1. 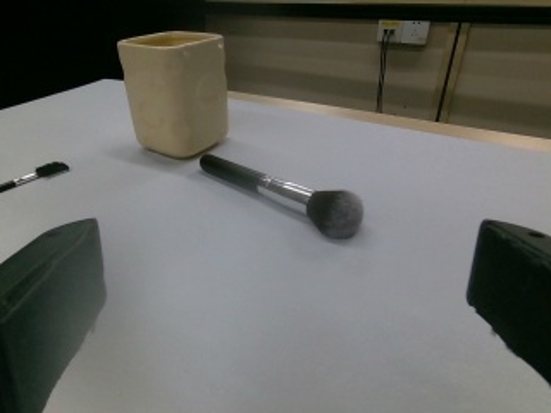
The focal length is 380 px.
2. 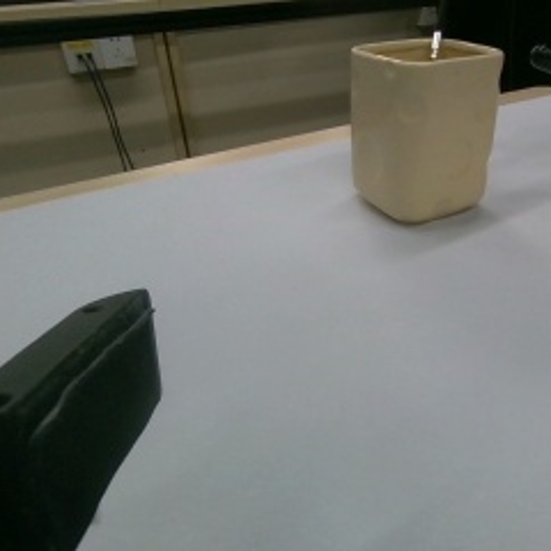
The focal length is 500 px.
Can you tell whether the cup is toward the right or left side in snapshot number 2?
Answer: right
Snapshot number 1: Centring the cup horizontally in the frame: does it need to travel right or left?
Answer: right
